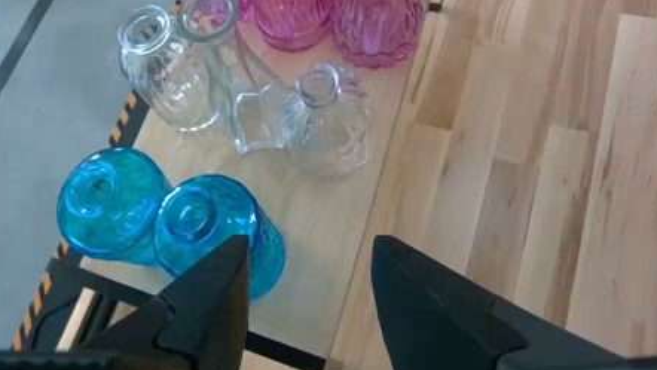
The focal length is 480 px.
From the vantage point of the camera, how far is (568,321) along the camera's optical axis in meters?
0.44

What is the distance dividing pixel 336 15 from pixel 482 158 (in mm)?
224

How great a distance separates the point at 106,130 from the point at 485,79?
4.495ft

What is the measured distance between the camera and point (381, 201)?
49.2 cm

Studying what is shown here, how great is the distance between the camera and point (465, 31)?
54.9 cm

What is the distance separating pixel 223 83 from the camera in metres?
0.31

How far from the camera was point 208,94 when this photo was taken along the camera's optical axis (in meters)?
0.33

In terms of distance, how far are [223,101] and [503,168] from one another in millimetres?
293

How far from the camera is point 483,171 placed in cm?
49.2

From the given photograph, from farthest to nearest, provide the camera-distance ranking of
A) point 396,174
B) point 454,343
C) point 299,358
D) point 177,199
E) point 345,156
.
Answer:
point 396,174, point 345,156, point 299,358, point 177,199, point 454,343

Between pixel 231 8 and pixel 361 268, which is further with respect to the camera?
pixel 361 268

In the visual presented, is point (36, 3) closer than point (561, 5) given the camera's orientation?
No

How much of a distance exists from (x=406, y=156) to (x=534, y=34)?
0.645ft

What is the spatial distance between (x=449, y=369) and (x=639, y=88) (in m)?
0.53

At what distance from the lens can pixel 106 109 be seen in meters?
1.58

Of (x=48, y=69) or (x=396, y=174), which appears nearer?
(x=396, y=174)

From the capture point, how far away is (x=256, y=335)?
31.5 centimetres

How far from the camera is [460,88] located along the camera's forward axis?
1.725 ft

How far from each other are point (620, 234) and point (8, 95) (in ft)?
6.23

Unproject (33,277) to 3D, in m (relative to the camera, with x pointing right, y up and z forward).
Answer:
(-0.899, -0.283, 1.376)

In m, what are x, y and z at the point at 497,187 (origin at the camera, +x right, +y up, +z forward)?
(0.161, -0.003, 0.485)

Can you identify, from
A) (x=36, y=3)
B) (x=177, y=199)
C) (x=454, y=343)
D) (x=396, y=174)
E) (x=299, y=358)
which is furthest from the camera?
(x=36, y=3)

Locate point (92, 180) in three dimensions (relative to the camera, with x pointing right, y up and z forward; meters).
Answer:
(-0.136, 0.002, 0.264)
